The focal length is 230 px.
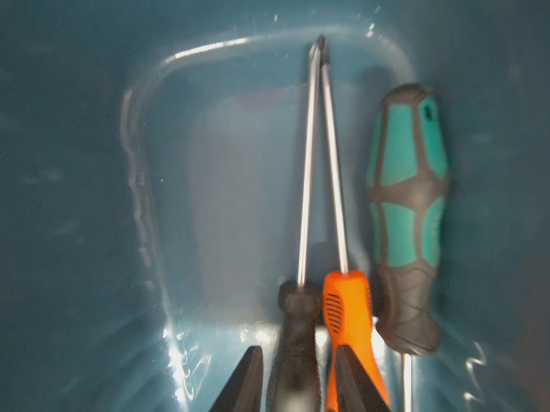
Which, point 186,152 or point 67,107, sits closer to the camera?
point 67,107

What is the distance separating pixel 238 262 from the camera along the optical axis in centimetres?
12.1

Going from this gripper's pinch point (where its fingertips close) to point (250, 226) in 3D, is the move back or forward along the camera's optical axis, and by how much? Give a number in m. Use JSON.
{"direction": "forward", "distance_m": 0.027}

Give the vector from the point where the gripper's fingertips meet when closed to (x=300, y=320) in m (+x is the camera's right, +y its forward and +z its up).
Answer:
(0.007, 0.010, 0.006)

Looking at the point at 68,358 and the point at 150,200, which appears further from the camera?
the point at 150,200

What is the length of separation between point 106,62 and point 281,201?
0.090 m

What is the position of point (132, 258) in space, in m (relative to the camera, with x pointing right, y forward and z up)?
(-0.070, 0.116, -0.025)

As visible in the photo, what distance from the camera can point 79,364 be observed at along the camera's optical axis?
89mm

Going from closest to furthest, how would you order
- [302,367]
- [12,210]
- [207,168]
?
[12,210]
[302,367]
[207,168]

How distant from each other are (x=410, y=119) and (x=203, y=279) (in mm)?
117

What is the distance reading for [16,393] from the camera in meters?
0.071

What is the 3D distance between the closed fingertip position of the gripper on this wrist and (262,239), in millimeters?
48

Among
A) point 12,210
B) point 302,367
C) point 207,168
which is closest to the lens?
point 12,210

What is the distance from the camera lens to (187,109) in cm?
11.6

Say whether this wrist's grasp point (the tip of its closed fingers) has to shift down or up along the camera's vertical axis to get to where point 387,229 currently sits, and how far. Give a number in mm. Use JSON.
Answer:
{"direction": "up", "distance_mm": 47}

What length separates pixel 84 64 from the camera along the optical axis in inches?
3.71

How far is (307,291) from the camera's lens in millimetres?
106

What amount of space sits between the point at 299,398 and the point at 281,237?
0.066 m

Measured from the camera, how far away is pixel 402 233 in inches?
3.38

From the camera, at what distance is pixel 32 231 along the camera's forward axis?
0.081 meters

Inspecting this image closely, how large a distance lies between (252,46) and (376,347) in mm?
148

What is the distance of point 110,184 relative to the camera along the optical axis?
0.356ft

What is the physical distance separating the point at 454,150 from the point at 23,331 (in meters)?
0.157

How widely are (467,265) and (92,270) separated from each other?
5.85 inches

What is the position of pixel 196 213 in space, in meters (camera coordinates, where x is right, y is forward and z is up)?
(-0.040, 0.121, -0.004)

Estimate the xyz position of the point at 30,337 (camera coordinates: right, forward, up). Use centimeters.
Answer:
(-7.9, 7.6, -4.0)

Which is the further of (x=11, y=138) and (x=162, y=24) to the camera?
(x=162, y=24)
